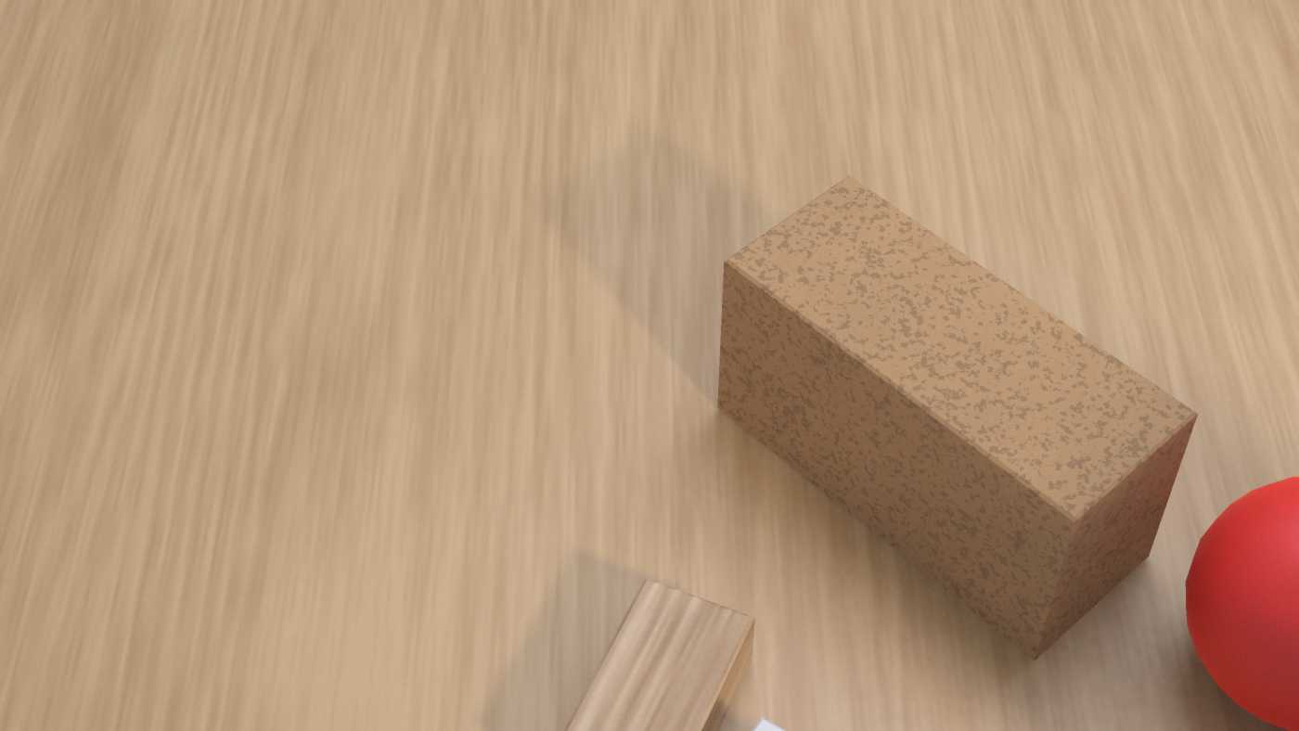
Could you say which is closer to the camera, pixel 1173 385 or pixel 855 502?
pixel 855 502

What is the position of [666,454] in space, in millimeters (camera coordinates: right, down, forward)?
(5, 24, 514)

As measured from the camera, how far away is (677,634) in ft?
1.48

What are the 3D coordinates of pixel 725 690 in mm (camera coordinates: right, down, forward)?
(18, 77, 447)

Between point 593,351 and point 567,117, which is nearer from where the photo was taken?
point 593,351

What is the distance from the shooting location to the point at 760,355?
1.612 ft

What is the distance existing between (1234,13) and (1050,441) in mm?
265

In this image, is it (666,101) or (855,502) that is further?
(666,101)

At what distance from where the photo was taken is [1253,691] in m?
0.43

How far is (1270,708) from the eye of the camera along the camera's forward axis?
0.43 meters

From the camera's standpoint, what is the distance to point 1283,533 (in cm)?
43.0

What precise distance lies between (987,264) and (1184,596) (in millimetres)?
125

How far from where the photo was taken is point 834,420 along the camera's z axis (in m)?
0.48

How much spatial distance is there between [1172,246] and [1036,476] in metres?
0.16

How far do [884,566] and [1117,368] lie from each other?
81mm

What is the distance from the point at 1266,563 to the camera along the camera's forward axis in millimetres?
427

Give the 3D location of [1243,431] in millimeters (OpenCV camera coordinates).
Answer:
(164, 18, 519)

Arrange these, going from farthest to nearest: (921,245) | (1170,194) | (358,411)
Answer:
(1170,194) → (358,411) → (921,245)

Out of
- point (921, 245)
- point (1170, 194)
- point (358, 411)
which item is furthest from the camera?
point (1170, 194)

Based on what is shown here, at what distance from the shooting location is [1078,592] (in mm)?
462

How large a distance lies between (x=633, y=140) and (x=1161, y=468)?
0.22 m

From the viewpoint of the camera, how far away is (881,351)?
459mm

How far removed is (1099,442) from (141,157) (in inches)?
12.50
